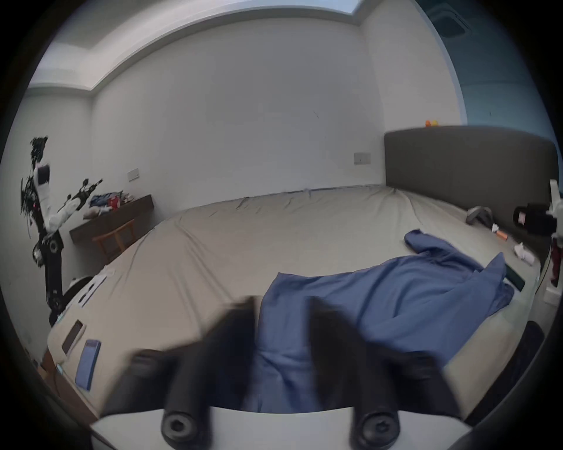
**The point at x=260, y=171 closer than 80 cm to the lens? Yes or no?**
No.

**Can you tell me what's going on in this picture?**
A wide-angle view shows a bed with a beige cover and a rumpled blue garment on it, with robot arms at both sides and blurred gripper parts in front.

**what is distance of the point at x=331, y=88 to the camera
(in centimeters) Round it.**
106 cm.

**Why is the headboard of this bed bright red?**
The headboard isn't red; it's dark grey.

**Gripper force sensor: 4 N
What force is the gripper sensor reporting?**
The gripper force sensor reads 4 N.

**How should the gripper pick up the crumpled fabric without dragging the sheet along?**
Pinch a raised fold of the fabric gently and lift it straight up before moving sideways.

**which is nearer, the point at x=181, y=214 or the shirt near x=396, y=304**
The shirt near x=396, y=304.

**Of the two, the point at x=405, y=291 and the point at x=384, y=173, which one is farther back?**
The point at x=384, y=173.

